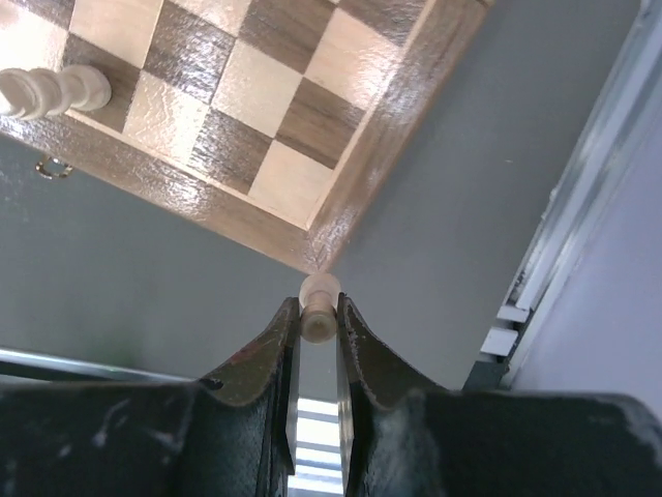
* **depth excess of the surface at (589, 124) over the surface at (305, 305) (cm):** 6
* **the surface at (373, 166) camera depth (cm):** 19
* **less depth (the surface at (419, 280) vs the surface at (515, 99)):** surface at (515, 99)
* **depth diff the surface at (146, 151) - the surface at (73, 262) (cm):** -5
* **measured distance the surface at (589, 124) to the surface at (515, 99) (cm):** 4
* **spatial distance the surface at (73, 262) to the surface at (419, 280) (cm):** 20
